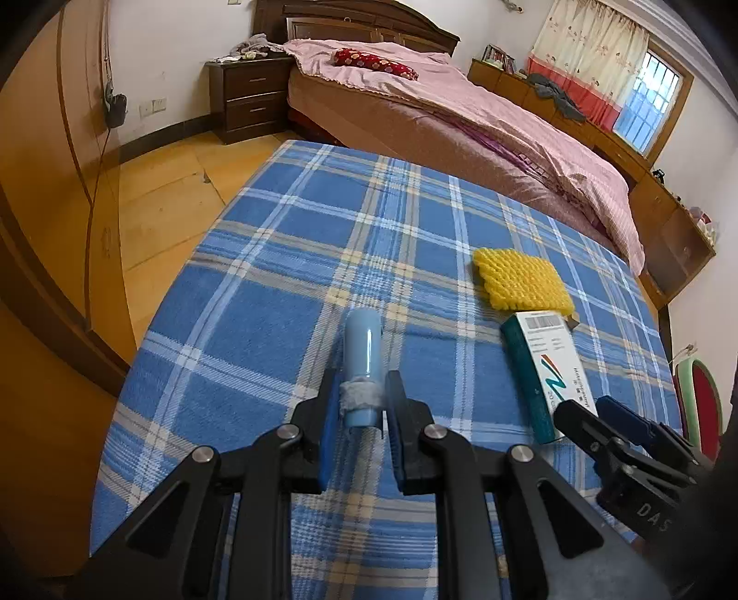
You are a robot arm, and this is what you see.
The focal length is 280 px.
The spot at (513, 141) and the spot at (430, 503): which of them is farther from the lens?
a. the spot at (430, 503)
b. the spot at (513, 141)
b. the spot at (513, 141)
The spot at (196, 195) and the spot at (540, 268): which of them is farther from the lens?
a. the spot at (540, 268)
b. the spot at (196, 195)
b. the spot at (196, 195)
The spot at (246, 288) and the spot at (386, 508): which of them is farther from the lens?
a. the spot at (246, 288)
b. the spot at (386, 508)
a. the spot at (246, 288)
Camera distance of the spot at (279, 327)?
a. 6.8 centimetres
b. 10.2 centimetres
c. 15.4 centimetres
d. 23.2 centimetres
c. 15.4 centimetres
